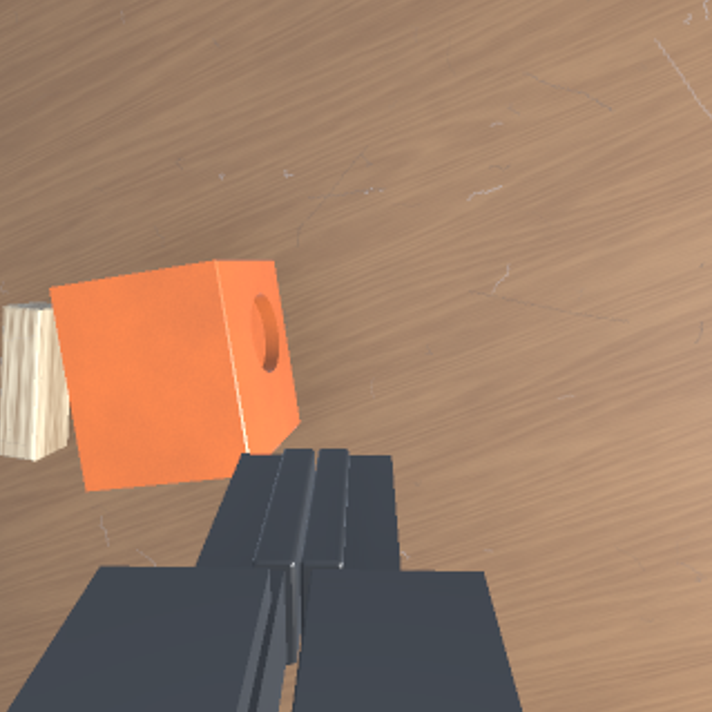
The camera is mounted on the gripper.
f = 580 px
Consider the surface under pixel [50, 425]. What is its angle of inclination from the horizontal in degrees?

90

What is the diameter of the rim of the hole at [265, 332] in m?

0.027

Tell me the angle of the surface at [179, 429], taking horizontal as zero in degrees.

0

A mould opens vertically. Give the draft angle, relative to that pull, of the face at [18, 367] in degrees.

90

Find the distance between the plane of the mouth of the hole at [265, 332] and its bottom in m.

0.005

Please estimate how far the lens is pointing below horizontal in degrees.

76

